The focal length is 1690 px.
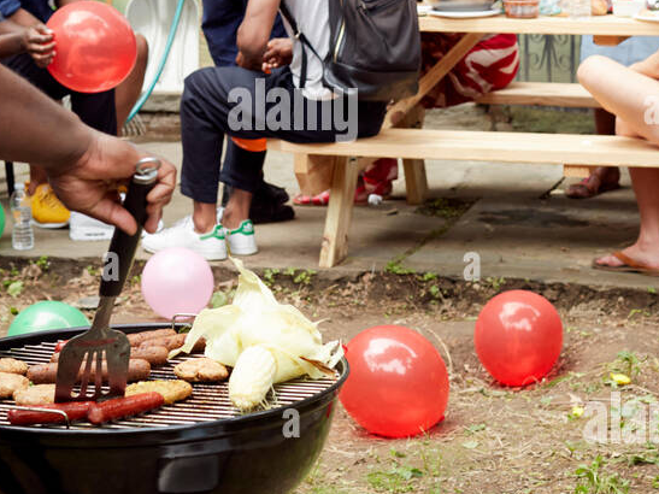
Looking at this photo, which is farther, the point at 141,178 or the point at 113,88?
the point at 113,88

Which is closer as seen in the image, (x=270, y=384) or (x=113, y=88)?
(x=270, y=384)

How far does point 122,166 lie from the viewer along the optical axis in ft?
7.66

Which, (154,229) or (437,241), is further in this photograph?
(437,241)

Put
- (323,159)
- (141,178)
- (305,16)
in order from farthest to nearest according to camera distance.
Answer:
1. (323,159)
2. (305,16)
3. (141,178)

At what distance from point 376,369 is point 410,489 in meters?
0.42

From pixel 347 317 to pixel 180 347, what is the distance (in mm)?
3128

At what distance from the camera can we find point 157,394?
117 inches

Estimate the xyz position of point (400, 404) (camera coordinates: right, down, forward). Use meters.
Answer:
(0.21, 0.47, 5.10)

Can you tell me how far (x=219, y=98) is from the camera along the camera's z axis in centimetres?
687

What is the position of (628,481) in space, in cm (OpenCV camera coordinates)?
(84, 66, 483)

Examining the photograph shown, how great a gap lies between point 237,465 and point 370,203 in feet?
17.1

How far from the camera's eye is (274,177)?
870 centimetres

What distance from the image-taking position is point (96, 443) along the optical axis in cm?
273

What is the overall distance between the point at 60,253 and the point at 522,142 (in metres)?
2.03

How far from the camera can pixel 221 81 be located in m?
6.86

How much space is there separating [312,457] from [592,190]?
17.2 feet

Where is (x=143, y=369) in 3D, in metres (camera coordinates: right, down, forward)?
(-0.34, 0.23, 3.13)

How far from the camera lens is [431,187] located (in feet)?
27.7

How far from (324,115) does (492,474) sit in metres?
2.18

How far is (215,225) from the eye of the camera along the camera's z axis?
713 cm

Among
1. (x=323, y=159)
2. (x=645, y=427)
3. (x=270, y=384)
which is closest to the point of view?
(x=270, y=384)

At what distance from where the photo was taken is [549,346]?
563cm
